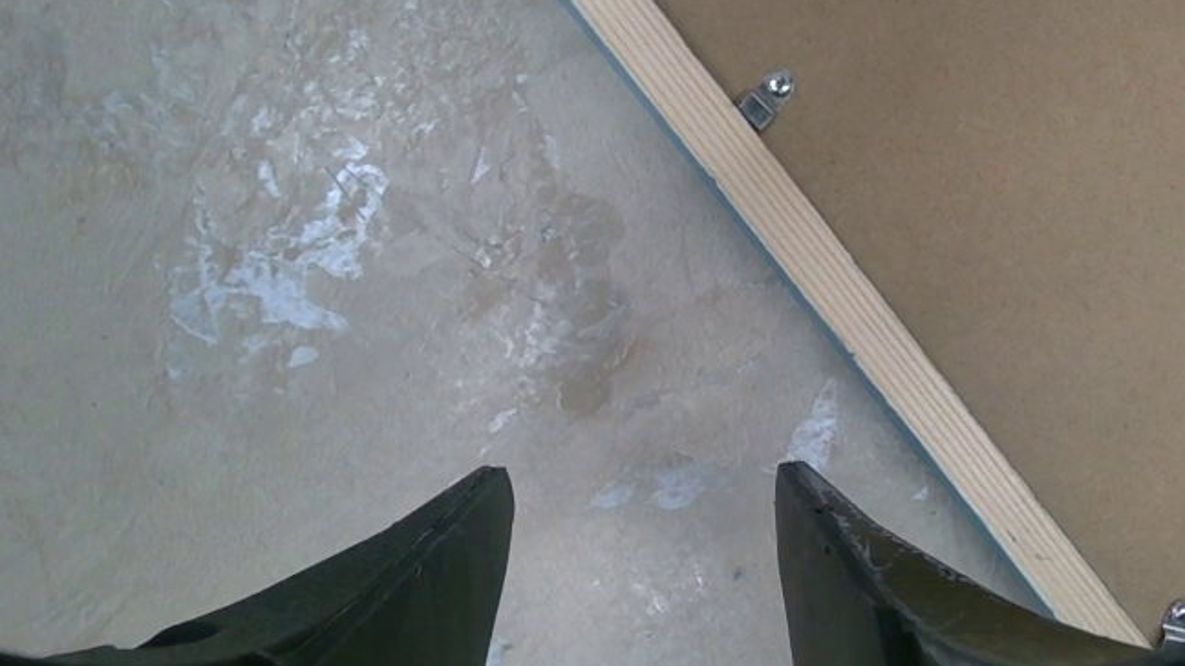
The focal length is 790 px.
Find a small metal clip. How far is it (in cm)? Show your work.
Pixel: (761, 103)
Endpoints: (747, 118), (793, 79)
Apparent span = sqrt((793 - 747)^2 + (118 - 79)^2) = 60 px
Real span ≈ 1.5 cm
Depth = focal length * real span / apparent span = 790 * 1.5 / 60 = 19.8 cm
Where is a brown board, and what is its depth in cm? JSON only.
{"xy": [1107, 138], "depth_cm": 19.5}
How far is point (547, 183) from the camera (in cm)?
20.0
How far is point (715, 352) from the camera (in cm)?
20.8
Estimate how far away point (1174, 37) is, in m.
0.189
